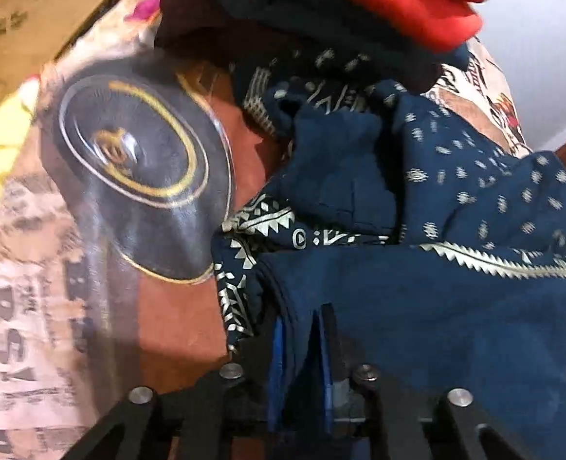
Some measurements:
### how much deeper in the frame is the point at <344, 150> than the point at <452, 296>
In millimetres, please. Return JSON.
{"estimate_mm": 37}

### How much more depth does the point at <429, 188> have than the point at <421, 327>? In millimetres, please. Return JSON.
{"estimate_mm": 33}

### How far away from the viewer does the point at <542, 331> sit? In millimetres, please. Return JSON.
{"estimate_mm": 110}

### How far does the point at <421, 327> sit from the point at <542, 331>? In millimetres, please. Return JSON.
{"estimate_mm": 82}

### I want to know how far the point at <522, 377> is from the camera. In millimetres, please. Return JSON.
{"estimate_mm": 98}

